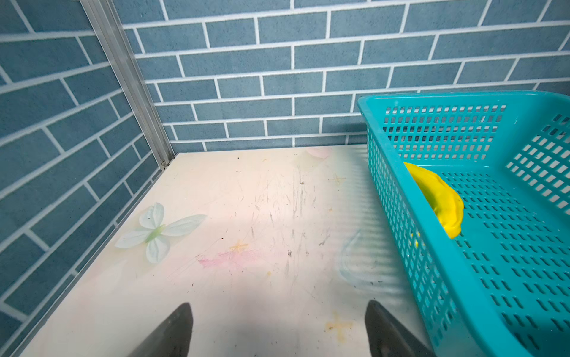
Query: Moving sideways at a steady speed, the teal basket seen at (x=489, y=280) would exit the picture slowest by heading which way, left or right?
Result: left
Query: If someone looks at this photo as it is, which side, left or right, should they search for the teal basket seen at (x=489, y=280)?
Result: right
